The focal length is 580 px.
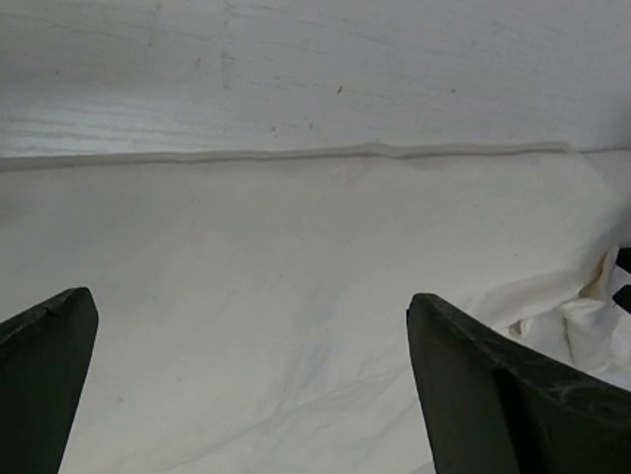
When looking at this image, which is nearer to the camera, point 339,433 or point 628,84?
point 339,433

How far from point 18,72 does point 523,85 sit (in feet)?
0.83

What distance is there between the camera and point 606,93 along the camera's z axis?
376mm

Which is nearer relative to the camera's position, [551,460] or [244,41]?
[551,460]

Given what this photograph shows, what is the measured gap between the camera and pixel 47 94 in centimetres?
16.6

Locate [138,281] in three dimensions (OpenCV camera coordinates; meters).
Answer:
(-0.067, 0.017, 0.213)

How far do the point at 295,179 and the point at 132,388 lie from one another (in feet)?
0.36

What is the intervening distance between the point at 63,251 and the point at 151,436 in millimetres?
106

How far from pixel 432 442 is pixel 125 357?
13.8 centimetres

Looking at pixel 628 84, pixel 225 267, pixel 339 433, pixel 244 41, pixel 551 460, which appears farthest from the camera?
pixel 628 84

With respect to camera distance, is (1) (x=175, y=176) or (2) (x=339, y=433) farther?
(2) (x=339, y=433)

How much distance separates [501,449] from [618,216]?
438mm

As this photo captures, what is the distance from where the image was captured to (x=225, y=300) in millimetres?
244

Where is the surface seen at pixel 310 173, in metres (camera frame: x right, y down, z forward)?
(-0.003, -0.026, 0.244)

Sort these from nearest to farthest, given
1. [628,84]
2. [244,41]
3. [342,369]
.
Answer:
[244,41] → [342,369] → [628,84]

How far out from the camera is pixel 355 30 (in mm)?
229

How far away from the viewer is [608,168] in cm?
41.9

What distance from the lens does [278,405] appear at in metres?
0.30

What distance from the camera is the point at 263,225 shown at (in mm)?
240

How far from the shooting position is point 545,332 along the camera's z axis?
0.48 metres

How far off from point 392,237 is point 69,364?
195mm

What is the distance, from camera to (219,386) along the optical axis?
0.27 metres

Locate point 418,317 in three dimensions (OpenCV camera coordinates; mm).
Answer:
(25, 20, 142)
